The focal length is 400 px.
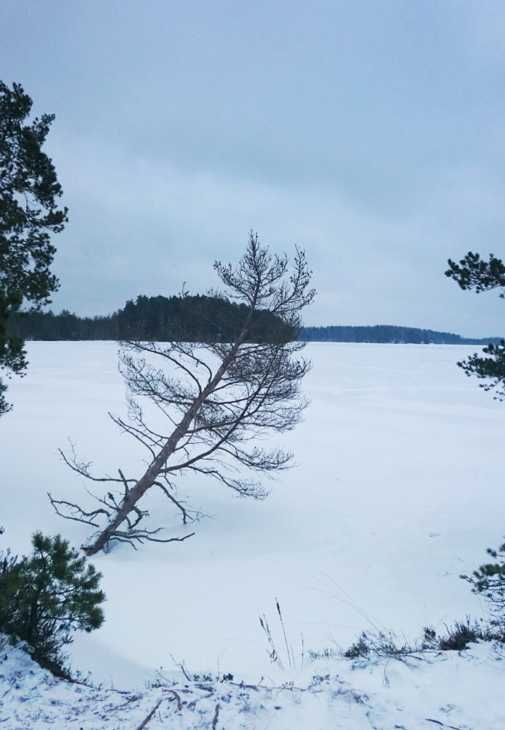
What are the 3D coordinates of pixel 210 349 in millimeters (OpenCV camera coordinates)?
(-1080, -371, 10221)

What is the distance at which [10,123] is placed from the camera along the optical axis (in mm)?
7614

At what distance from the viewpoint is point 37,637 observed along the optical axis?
12.9ft

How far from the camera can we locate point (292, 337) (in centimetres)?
999

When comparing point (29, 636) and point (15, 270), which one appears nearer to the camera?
point (29, 636)

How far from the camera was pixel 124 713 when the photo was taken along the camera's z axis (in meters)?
3.21

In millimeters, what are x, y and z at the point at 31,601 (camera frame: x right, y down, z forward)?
(-2169, 2322, 3823)

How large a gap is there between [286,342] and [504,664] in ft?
23.3

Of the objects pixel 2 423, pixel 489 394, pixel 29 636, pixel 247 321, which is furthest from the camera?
pixel 489 394

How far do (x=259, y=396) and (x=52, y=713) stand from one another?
7.81 meters

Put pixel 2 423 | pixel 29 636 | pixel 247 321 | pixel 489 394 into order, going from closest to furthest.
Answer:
pixel 29 636 < pixel 247 321 < pixel 2 423 < pixel 489 394

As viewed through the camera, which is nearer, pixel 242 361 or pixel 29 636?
pixel 29 636

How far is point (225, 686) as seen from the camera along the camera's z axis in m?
3.65

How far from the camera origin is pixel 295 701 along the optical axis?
11.1 feet

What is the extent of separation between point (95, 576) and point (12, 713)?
4.06 feet

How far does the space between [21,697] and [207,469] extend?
26.9 ft

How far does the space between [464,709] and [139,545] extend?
28.9 ft

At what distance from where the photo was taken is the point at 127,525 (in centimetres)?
1113

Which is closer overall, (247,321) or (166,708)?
(166,708)

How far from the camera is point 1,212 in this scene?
24.7ft

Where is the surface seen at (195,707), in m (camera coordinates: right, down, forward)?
(-0.48, 2.86, 3.28)

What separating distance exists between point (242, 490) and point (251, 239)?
21.3ft

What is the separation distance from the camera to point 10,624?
3.88m
